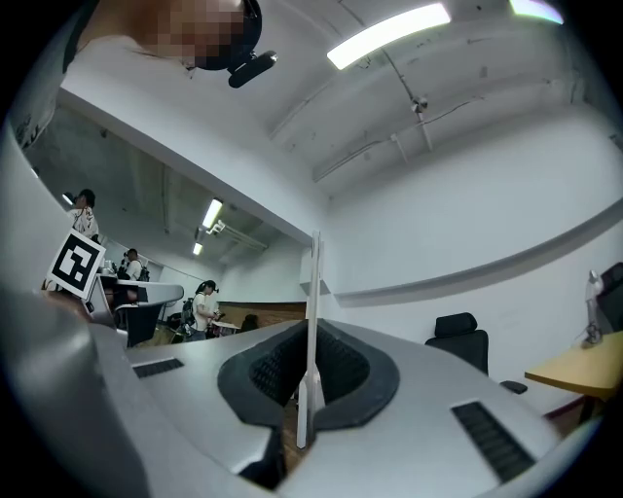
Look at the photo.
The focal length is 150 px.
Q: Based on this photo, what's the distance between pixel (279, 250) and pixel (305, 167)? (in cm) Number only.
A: 174
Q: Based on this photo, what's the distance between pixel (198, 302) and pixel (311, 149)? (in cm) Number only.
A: 309
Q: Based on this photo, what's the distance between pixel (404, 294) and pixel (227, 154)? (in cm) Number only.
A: 226
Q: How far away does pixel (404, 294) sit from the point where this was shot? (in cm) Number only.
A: 126
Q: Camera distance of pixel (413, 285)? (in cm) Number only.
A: 123
